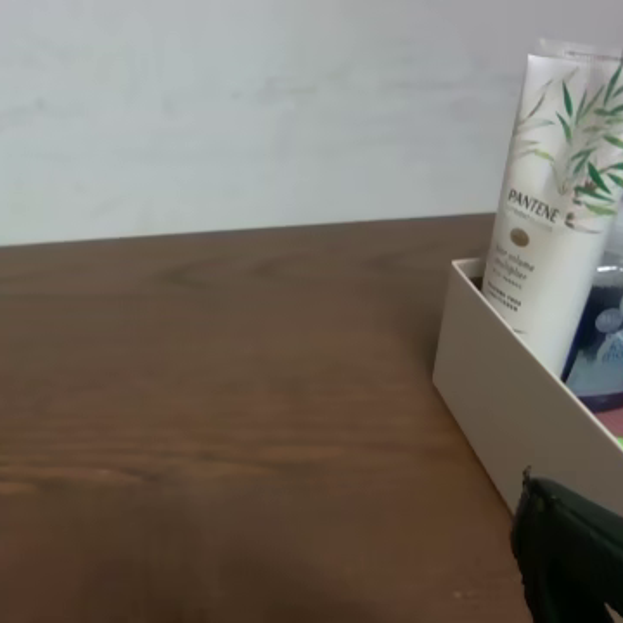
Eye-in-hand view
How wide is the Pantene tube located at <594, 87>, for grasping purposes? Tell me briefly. Around 0.053 m across.
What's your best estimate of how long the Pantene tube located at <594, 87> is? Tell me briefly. close to 0.127 m
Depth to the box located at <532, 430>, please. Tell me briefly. Depth: 0.259 m.
